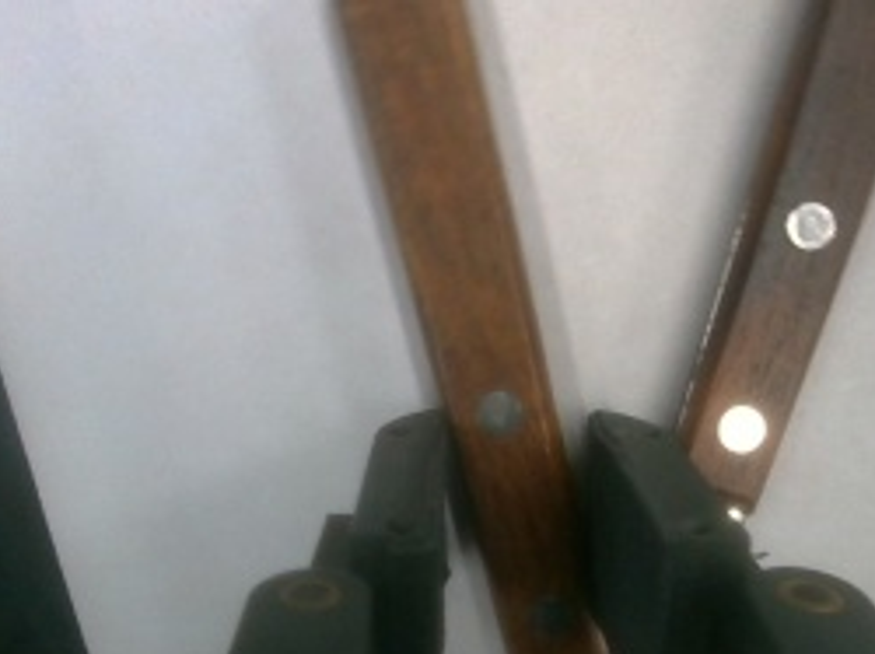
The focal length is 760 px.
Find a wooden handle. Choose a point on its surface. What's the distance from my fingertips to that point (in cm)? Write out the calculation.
Where the fingertips would meet: at (510, 478), depth ≈ 11.2 cm
Wooden handle: at (866, 36), depth ≈ 9.7 cm
Forward = object depth - fingertip depth = 9.7 - 11.2 = -1.5 cm
Right of the fingertips ≈ 4.5 cm
Down from the fingertips ≈ -5.8 cm
Straight-line distance = √(forward² + right² + down²) = √((-1.5)² + 4.5² + (-5.8)²) = 7.5 cm
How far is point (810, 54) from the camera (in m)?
0.10
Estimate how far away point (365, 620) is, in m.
0.07
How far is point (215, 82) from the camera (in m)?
0.10
